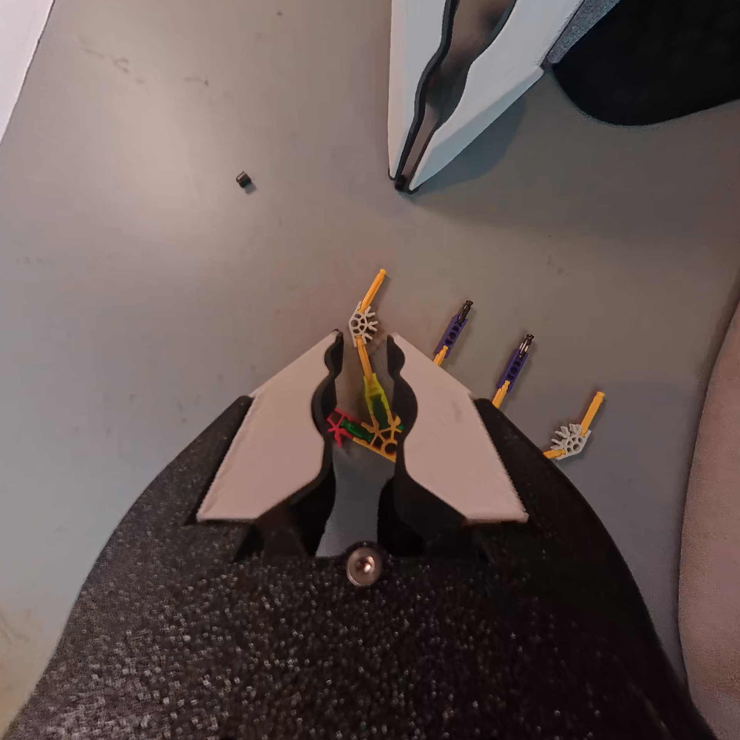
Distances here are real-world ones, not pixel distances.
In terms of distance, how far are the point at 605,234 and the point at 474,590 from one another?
196 millimetres

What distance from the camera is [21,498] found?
146mm

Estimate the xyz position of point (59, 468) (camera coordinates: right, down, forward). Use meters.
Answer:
(-0.148, 0.047, 0.148)

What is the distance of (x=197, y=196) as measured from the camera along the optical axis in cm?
15.7

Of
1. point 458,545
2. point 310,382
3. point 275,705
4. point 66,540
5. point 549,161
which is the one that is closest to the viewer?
point 275,705

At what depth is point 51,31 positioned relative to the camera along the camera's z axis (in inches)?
6.11

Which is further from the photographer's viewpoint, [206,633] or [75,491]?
[75,491]

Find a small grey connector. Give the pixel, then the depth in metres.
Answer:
(362, 326), 0.157 metres

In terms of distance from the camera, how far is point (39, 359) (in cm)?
14.9

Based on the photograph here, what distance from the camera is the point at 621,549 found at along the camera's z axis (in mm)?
162

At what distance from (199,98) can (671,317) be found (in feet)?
0.901

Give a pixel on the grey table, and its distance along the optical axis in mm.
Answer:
(160, 280), 155 mm

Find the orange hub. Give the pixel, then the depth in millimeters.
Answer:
(382,438), 154 millimeters

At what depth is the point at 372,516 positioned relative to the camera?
0.512 ft

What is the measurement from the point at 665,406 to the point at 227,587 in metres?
0.217

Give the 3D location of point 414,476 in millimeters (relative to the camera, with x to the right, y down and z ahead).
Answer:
(10, 25, 72)

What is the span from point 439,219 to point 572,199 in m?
0.075

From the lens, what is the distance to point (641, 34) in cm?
15.2

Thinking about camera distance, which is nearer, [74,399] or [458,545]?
[458,545]

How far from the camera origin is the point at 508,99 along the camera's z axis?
12.3 cm
